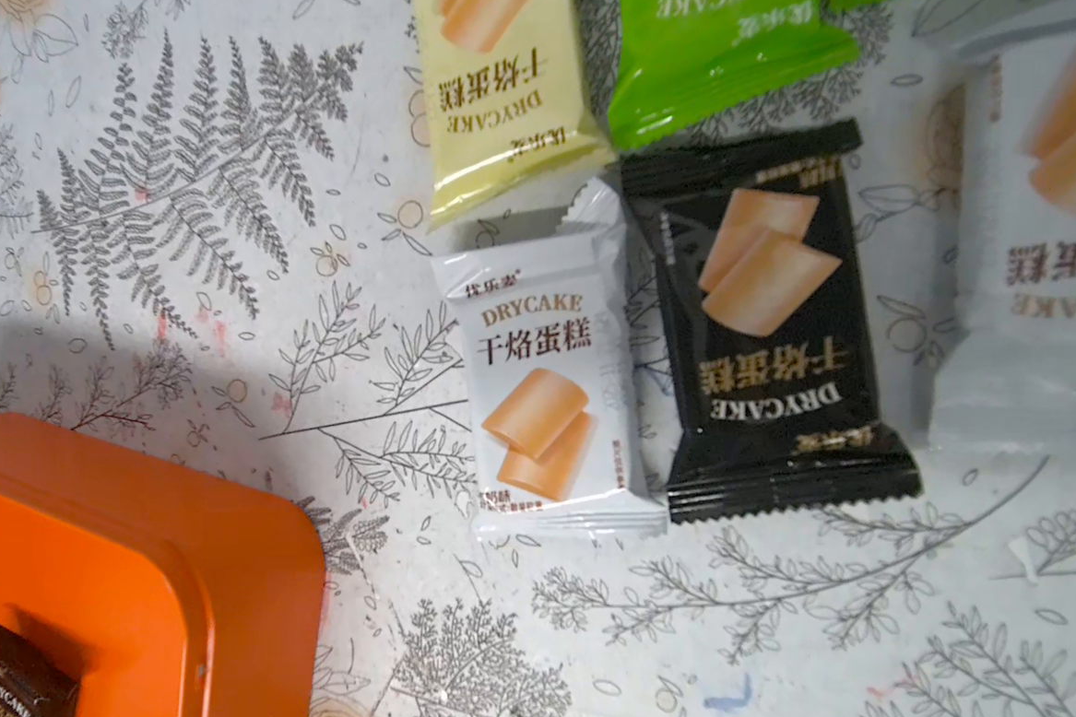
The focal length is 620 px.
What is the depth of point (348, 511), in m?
0.212
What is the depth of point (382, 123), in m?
0.196
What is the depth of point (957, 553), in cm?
14.9
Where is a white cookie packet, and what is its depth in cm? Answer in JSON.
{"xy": [538, 295], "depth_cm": 16.6}
